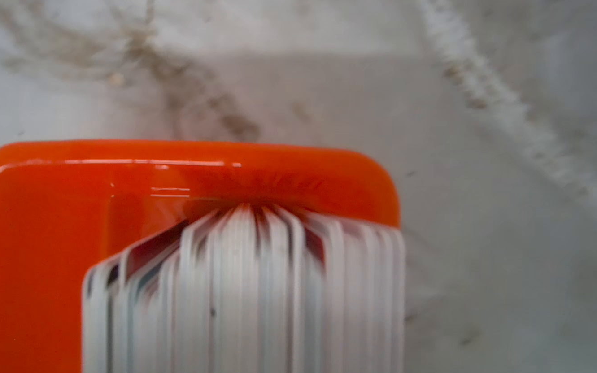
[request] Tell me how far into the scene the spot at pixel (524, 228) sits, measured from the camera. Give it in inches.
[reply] 4.2 in
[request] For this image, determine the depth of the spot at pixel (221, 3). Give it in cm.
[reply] 10.2 cm
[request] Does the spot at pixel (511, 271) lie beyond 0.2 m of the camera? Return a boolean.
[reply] false
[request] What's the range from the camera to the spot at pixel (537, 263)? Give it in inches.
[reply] 4.2 in
